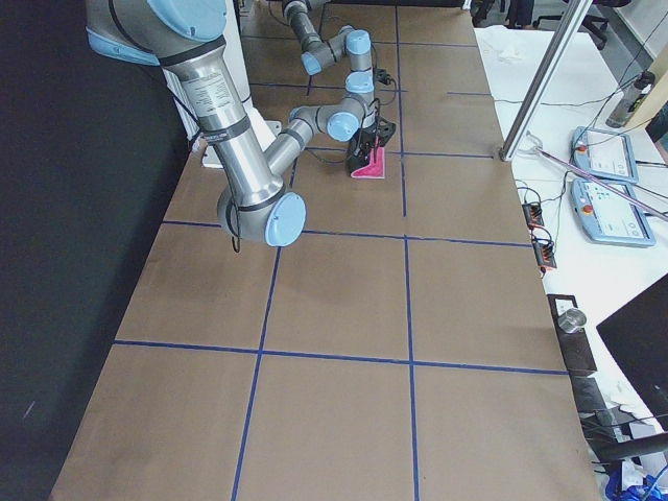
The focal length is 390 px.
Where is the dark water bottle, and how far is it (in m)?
(644, 81), 1.562 m
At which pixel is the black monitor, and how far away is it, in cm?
(637, 334), 87.9 cm
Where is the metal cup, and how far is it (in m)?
(571, 320), 1.078 m
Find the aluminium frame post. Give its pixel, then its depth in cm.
(573, 16), 101.6 cm
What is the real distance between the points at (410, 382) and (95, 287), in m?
0.90
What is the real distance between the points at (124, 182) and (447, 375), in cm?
109.2
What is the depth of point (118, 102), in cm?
110.6
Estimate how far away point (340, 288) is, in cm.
113.0
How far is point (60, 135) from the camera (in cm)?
88.0
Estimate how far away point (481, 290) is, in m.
1.12
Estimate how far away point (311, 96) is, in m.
1.67
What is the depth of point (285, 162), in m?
1.01
